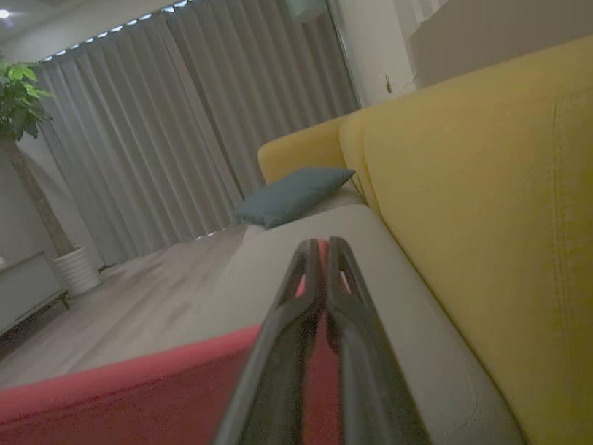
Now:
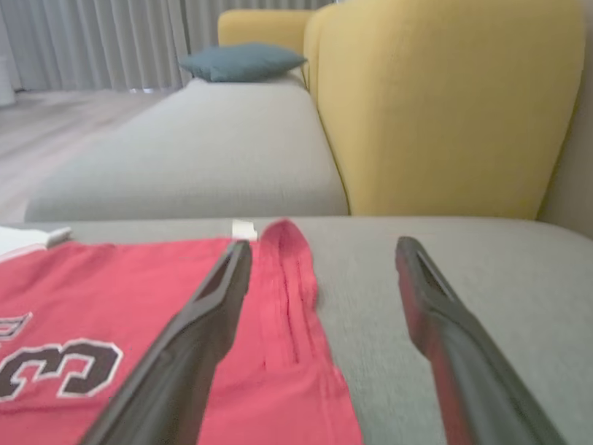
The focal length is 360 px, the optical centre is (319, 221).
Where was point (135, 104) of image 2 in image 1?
[202, 254]
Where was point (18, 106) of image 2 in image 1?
[103, 286]
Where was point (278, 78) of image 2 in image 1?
[331, 199]
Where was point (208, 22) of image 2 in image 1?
[248, 156]
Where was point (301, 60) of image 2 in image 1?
[348, 174]
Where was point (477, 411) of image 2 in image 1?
on the gripper
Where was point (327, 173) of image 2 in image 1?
[465, 371]
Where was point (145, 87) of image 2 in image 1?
[208, 232]
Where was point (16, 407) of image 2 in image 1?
out of view
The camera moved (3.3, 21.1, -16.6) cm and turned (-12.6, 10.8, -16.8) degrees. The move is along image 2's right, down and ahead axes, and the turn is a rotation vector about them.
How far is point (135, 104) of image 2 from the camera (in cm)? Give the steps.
Match in image 1: (202, 254)
Lens distortion: small
Corrected for the turn = (202, 254) rotated by (12.6, -10.8, 16.8) degrees = (126, 125)
Shift in y = 125 - 104 = 21 px
Pixels from centre = 125 - 221 = -96 px
Depth = (focal length * move down - pixels from centre * move ahead) / shift = (360 * 21.1 - (-96) * (-16.6)) / 21 = (7596 - 1593.6) / 21 = 6002.4 / 21 = 285.8 cm
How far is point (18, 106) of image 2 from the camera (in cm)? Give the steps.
Match in image 1: (103, 286)
Lens distortion: too large to triangulate
Estimated depth ≈ 279.7 cm
